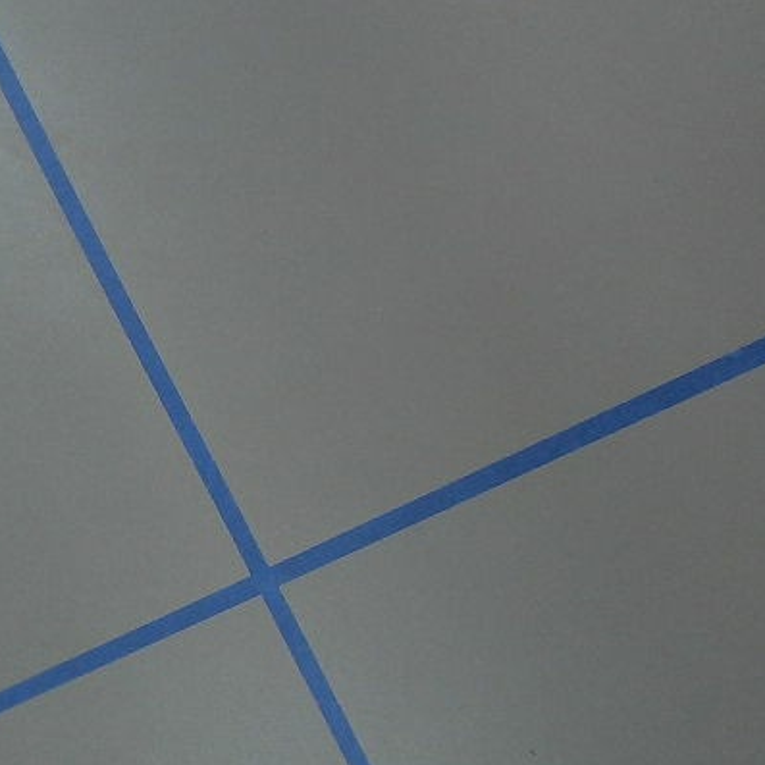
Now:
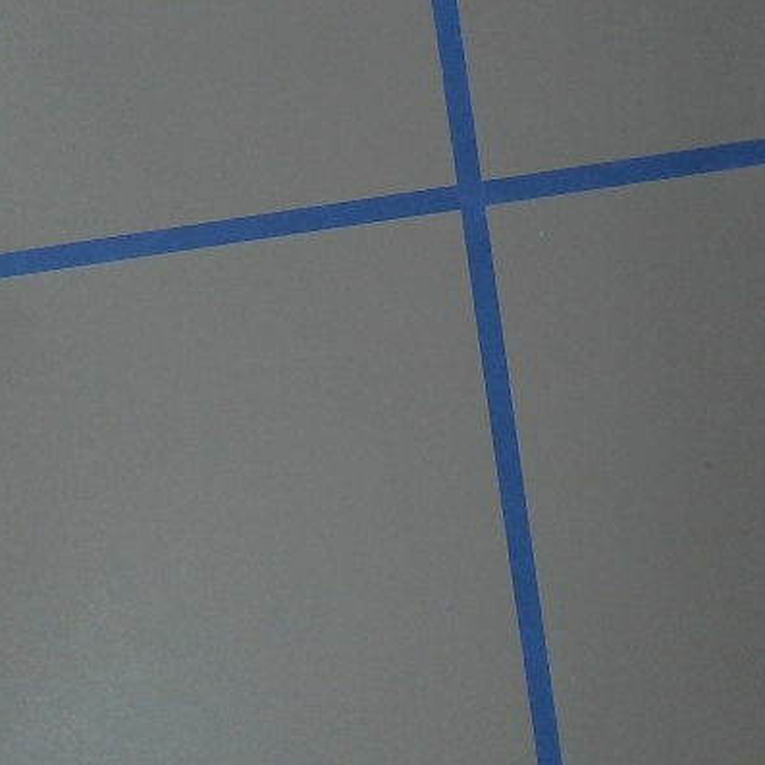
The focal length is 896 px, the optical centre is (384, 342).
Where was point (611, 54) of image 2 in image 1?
[334, 433]
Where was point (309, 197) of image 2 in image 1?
[148, 611]
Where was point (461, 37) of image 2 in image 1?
[214, 455]
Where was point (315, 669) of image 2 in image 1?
out of view
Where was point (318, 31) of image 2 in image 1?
[109, 482]
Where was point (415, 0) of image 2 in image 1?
[170, 437]
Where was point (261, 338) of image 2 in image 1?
[152, 728]
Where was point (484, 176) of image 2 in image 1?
[269, 563]
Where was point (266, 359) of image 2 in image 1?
[162, 743]
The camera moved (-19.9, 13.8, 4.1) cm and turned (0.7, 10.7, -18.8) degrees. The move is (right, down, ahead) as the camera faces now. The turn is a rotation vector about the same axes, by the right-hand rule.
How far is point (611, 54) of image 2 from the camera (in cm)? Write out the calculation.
Match in image 1: (334, 433)
Lens distortion: small
Corrected for the turn = (334, 433) rotated by (-0.7, -10.7, 18.8) degrees = (135, 397)
Disparity in x = 135 - 611 = -476 px
Pixels from centre = 135 - 384 = -249 px
Depth = (focal length * move right - pixels from centre * move ahead) / disparity = (896 * (-19.9) - (-249) * 4.1) / (-476) = (-17830.4 - (-1020.9)) / (-476) = -16809.5 / (-476) = 35.3 cm
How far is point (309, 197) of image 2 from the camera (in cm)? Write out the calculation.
Match in image 1: (148, 611)
Lens distortion: small
Corrected for the turn = (148, 611) rotated by (-0.7, -10.7, 18.8) degrees = (-126, 518)
Disparity in x = -126 - 309 = -435 px
Pixels from centre = -126 - 384 = -510 px
Depth = (focal length * move right - pixels from centre * move ahead) / disparity = (896 * (-19.9) - (-510) * 4.1) / (-435) = (-17830.4 - (-2091)) / (-435) = -15739.4 / (-435) = 36.2 cm
